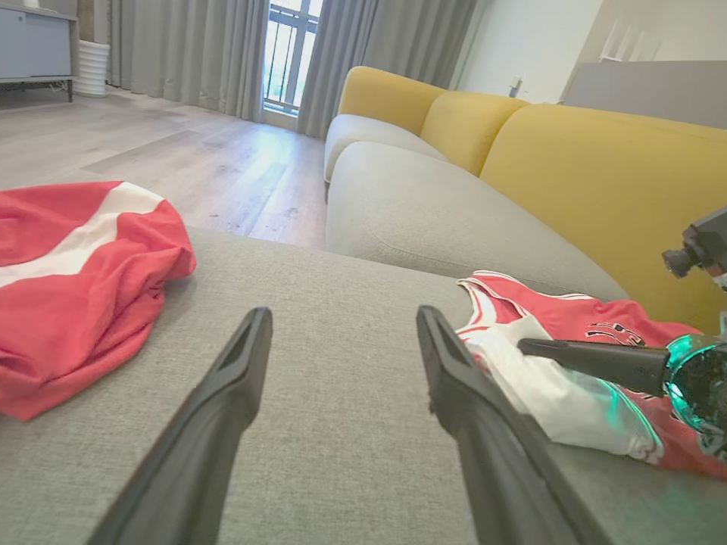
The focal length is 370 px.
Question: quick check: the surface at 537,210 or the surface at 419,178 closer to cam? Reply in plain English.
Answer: The surface at 419,178 is closest.

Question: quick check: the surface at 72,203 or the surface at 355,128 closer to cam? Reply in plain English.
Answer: The surface at 72,203 is closest.

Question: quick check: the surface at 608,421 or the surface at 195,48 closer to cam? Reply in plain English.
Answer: The surface at 608,421 is closest.

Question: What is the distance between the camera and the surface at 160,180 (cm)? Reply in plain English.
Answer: The depth is 150.3 cm.

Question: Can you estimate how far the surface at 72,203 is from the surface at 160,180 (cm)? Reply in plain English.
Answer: Estimated: 140.4 cm.

